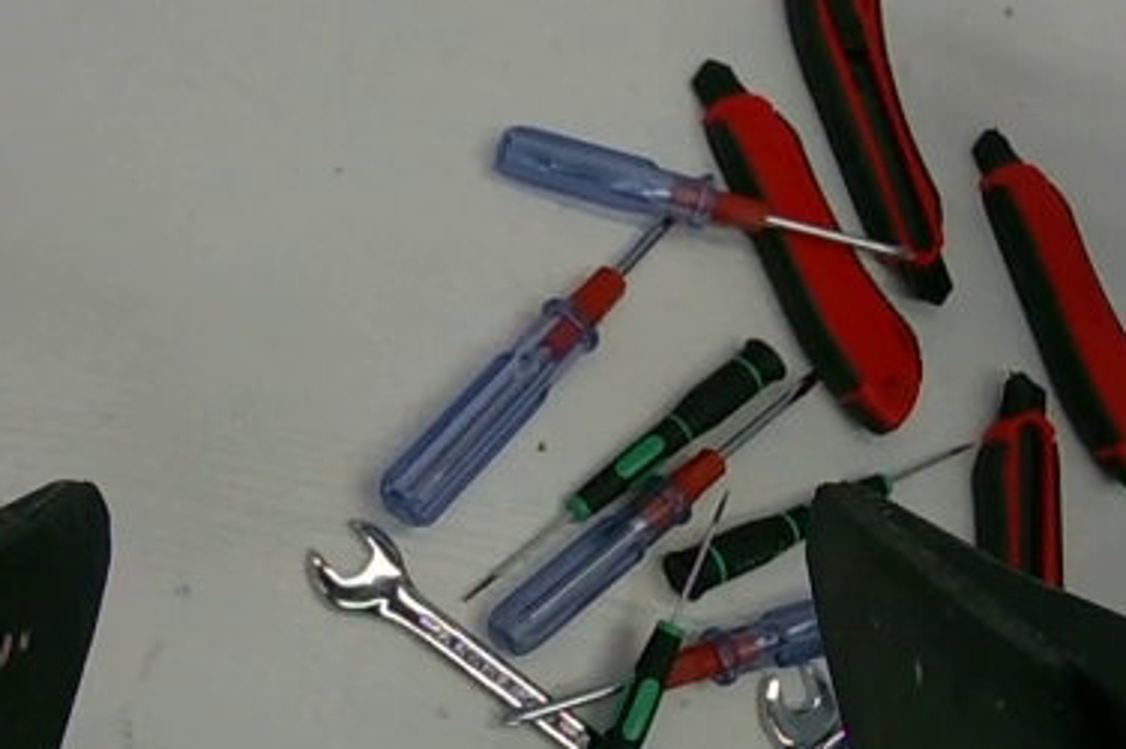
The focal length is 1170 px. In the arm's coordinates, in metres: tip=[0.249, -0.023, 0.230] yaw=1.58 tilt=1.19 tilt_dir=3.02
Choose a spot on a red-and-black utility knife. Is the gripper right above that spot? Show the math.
Red-and-black utility knife: pixel (834, 13)
Going straight down, the gripper lands at: (255, 627)
Offset right in the image ≈ 0.218 m
Offset up in the image ≈ 0.247 m
Image right, in the arm's axes = (cos(yaw), sin(yaw)) = (cos(1.58), sin(1.58)) = (-0.009, 1.000)
Image up, in the arm's axes = (-sin(yaw), cos(yaw)) = (-1.000, -0.009)
Move = offset right × image right + offset up × image up = 0.218 × (-0.009, 1.000) + 0.247 × (-1.000, -0.009) = (-0.249, 0.216) m
New position = tip + move = (0.249, -0.023) + (-0.249, 0.216) = (0.000, 0.193) m
Length of the move = √((-0.249)² + 0.216²) = 0.330 m
Lined up (within 0.02 m)? 0.330 ≥ 0.02, so no
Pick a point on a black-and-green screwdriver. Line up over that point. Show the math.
Black-and-green screwdriver: pixel (753, 367)
Going straight down, the gripper lands at: (255, 627)
Offset right in the image ≈ 0.173 m
Offset up in the image ≈ 0.094 m
Image right, in the arm's axes = (cos(yaw), sin(yaw)) = (cos(1.58), sin(1.58)) = (-0.009, 1.000)
Image up, in the arm's axes = (-sin(yaw), cos(yaw)) = (-1.000, -0.009)
Move = offset right × image right + offset up × image up = 0.173 × (-0.009, 1.000) + 0.094 × (-1.000, -0.009) = (-0.096, 0.172) m
New position = tip + move = (0.249, -0.023) + (-0.096, 0.172) = (0.153, 0.149) m
Length of the move = √((-0.096)² + 0.172²) = 0.197 m
Lined up to begin with (within 0.02 m)? 0.197 ≥ 0.02, so no
